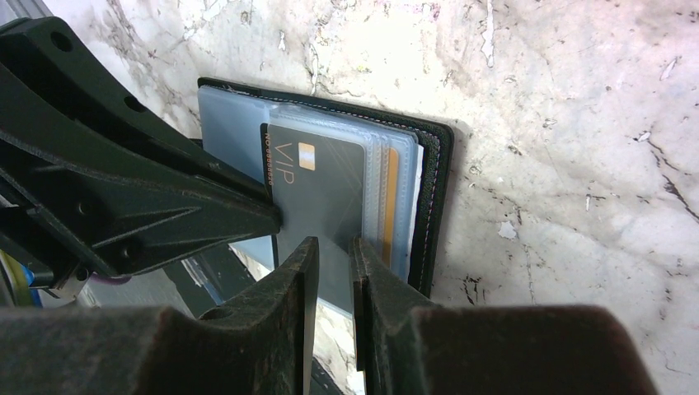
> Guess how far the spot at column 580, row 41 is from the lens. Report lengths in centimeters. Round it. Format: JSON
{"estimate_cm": 9}
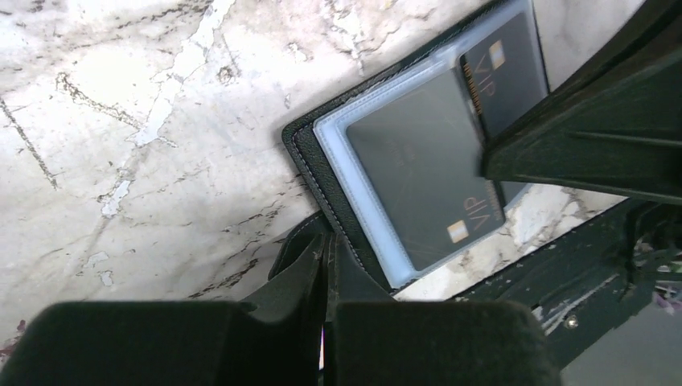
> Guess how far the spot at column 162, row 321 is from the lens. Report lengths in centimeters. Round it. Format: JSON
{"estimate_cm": 3}
